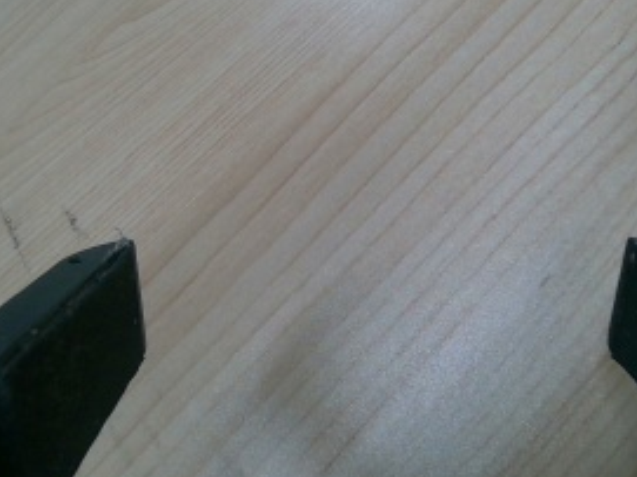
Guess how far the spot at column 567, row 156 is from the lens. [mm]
around 129mm

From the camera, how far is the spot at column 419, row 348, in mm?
around 123mm

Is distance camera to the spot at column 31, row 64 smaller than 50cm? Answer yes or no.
yes

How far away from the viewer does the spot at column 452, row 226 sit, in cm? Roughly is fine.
around 13cm

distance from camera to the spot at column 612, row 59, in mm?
around 135mm

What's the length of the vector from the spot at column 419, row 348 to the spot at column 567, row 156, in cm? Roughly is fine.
around 6cm

